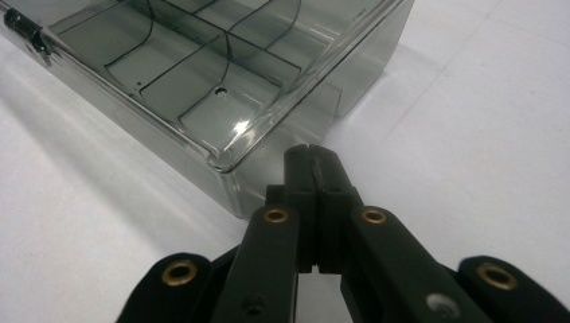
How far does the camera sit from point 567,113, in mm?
It's about 144 mm away.
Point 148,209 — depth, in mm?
I'd estimate 115 mm.
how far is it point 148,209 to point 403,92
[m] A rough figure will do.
Looks like 0.13 m.
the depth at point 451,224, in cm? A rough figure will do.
Close to 11 cm.
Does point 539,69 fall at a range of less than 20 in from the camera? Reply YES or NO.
YES
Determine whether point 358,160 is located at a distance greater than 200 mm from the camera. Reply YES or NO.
NO
